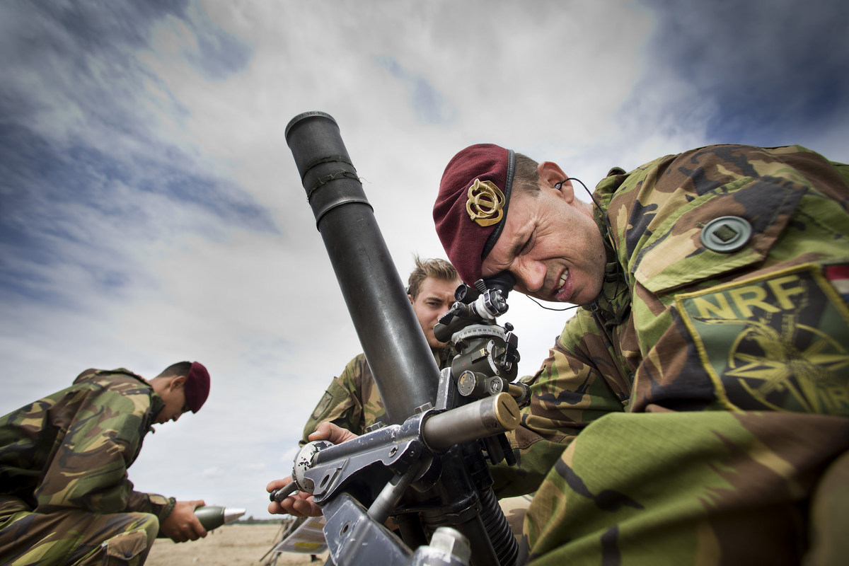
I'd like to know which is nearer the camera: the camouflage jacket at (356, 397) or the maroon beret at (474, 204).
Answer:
The maroon beret
